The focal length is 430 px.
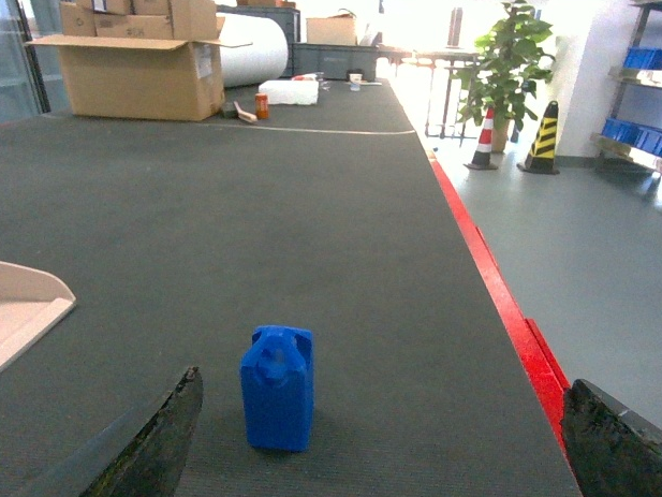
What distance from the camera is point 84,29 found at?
139.3 cm

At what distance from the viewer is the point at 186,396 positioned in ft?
0.295

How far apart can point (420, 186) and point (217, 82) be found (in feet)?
3.359

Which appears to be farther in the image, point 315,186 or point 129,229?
point 315,186

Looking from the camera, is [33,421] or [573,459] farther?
[33,421]

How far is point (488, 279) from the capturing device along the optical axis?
57.8cm

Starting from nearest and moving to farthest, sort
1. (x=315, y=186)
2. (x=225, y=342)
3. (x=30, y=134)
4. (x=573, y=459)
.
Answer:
(x=573, y=459), (x=225, y=342), (x=315, y=186), (x=30, y=134)

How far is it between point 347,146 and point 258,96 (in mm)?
494

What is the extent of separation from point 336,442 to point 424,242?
0.416 m

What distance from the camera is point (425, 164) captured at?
1073 mm

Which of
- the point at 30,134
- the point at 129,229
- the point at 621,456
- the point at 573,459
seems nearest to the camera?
the point at 621,456

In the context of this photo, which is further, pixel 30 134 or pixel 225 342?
pixel 30 134

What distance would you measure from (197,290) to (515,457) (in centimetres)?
38.5

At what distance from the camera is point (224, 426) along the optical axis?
33.7 cm

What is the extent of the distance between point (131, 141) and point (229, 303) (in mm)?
901

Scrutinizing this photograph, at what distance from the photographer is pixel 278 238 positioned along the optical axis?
2.221ft

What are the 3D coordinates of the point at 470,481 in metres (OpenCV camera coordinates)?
(0.099, 0.166, 0.298)

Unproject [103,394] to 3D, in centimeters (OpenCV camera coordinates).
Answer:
(-19.6, 12.6, 37.0)

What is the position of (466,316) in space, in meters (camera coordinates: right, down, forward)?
(0.156, 0.078, 0.491)

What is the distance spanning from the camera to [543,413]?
357 millimetres

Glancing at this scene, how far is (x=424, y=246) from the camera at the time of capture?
665 mm

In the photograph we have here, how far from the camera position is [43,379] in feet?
1.262

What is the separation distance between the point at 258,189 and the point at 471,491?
0.705 m
